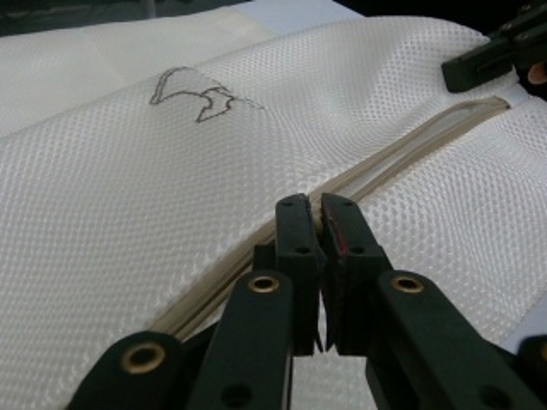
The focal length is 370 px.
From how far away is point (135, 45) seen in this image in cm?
38.3

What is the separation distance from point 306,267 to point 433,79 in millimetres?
233

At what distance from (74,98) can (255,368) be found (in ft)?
1.071

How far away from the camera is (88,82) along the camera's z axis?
32.9 centimetres

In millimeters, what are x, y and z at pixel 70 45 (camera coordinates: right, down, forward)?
(-199, -157, 365)

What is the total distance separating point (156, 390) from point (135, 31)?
1.407 ft

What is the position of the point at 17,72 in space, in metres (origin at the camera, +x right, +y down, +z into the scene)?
(-0.223, -0.116, 0.324)

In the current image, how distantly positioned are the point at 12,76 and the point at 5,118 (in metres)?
0.061

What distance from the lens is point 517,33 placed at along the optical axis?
0.829 feet

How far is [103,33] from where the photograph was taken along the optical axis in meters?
0.389

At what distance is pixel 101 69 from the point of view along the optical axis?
1.138 ft

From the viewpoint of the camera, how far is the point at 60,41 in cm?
36.5

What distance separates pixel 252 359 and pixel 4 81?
364 millimetres

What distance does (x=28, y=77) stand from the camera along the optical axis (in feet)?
1.054

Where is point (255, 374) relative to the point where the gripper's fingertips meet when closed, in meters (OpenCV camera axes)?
(-0.013, 0.017, -0.059)

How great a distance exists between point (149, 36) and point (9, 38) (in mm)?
130

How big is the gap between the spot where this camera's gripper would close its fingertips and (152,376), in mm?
66

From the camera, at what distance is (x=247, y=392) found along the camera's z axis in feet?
0.172

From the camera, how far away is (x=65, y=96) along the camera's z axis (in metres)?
0.313

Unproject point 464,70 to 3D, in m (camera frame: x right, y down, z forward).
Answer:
(0.130, -0.092, 0.251)
